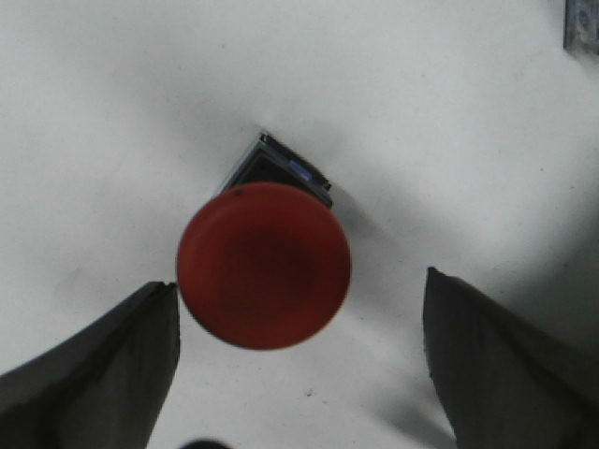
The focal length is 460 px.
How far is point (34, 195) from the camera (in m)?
0.17
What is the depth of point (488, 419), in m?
0.09
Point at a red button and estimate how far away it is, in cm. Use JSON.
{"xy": [265, 262], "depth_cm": 9.8}
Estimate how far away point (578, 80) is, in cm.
17.1
